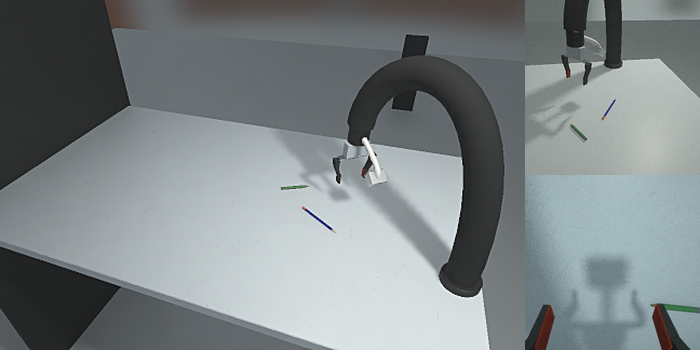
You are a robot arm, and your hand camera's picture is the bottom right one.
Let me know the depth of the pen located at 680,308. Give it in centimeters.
approx. 25.6 cm
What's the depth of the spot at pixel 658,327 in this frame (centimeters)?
approx. 10.6 cm
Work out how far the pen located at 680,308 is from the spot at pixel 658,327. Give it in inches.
approx. 6.8 in
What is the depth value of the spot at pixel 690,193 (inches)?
approx. 5.9 in
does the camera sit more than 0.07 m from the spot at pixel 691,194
yes
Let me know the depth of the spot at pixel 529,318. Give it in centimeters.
approx. 26.0 cm
